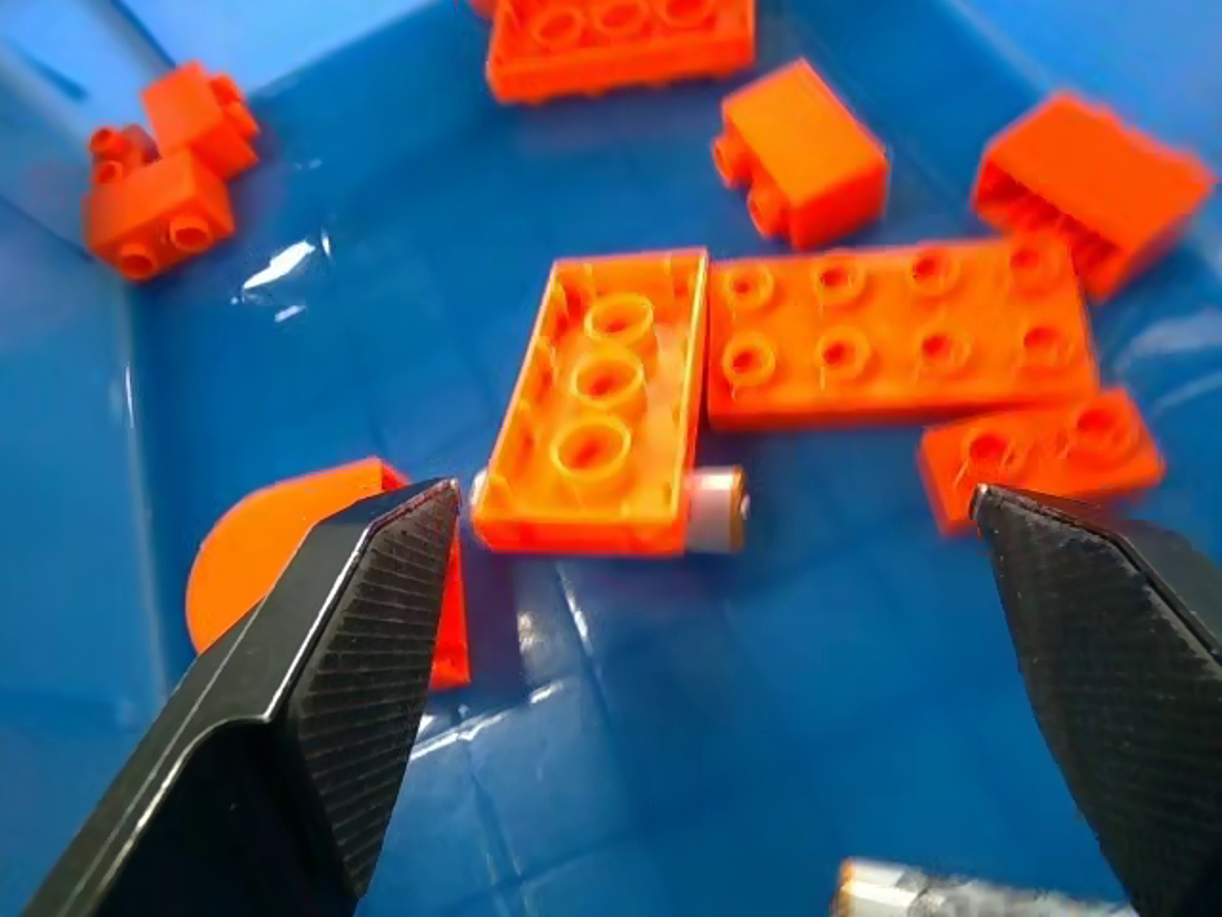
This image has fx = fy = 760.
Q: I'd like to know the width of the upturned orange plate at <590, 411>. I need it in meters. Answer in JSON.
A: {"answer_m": 0.03}
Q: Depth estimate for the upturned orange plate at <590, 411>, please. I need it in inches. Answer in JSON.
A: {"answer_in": 5}
